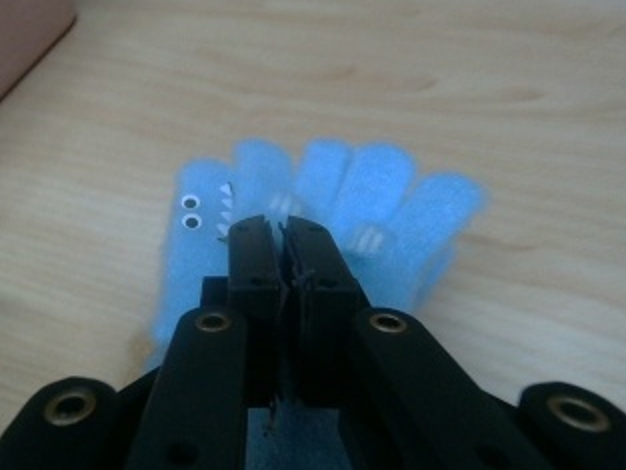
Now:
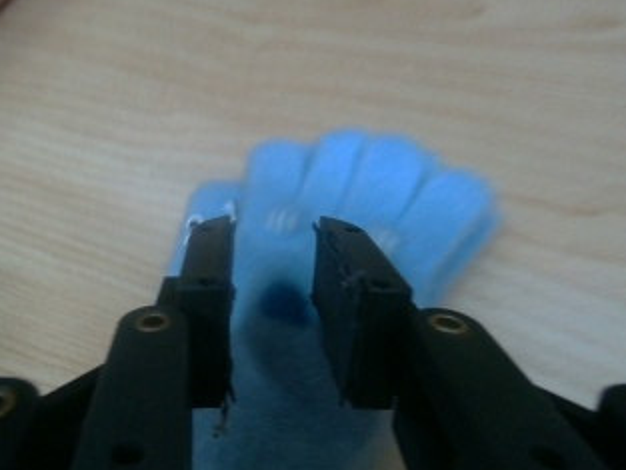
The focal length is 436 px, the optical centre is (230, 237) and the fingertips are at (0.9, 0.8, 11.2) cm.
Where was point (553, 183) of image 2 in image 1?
[496, 224]
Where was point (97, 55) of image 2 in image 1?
[108, 120]
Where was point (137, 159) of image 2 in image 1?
[149, 210]
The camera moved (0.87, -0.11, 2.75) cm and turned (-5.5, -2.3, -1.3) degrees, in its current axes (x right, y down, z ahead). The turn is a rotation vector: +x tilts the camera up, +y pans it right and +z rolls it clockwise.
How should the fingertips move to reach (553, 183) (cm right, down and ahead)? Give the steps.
Match in image 1: (496, 224)
Lens distortion: small
With the camera's turn undone = (496, 224) rotated by (5.5, 2.3, 1.3) degrees = (523, 187)
Parallax in x = 523 − 553 = -30 px
Pixels from centre = 523 − 230 = 293 px
Depth = (focal length × move right − pixels from centre × move ahead) / parallax = (436 × 0.87 − 293 × 2.75) / (-30) = (379.32 − 805.75) / (-30) = -426.43 / (-30) = 14.2 cm
Right of the camera = (x − centre x) × depth / focal length = (553 − 230) × 14.2 / 436 = 10.5 cm
Down from the camera = (y − centre y) × depth / focal length = (183 − 237) × 14.2 / 436 = -1.8 cm
Offset = (right, down, depth) − fingertips = (10.5, -1.8, 14.2) − (0.9, 0.8, 11.2) = (9.6, -2.6, 3.0) cm
Would the fingertips close on that exact spot? no
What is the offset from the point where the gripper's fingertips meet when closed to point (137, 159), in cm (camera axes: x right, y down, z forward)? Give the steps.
Match in image 1: (149, 210)
Lens distortion: small
With the camera's turn undone = (149, 210) rotated by (5.5, 2.3, 1.3) degrees = (167, 166)
Parallax in x = 167 − 137 = 30 px
Pixels from centre = 167 − 230 = -63 px
Depth = (focal length × move right − pixels from centre × move ahead) / parallax = (436 × 0.87 − (-63) × 2.75) / 30 = (379.32 − (-173.25)) / 30 = 552.57 / 30 = 18.4 cm
Right of the camera = (x − centre x) × depth / focal length = (137 − 230) × 18.4 / 436 = -3.9 cm
Down from the camera = (y − centre y) × depth / focal length = (159 − 237) × 18.4 / 436 = -3.3 cm
Offset = (right, down, depth) − fingertips = (-3.9, -3.3, 18.4) − (0.9, 0.8, 11.2) = (-4.8, -4.1, 7.2) cm
Would the fingertips close on that exact spot? no
